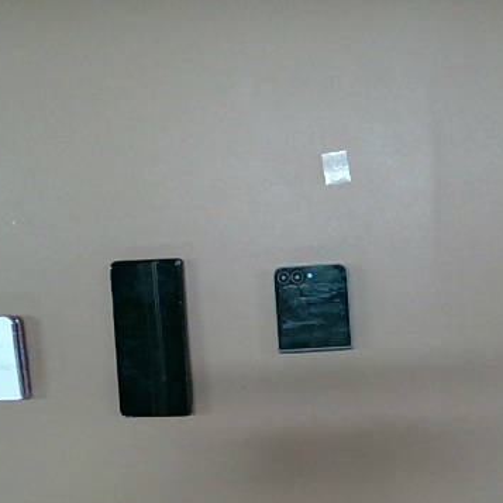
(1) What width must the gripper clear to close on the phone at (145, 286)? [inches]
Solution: 3 inches
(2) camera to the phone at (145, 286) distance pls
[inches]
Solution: 21 inches
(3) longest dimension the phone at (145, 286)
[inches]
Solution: 6 inches
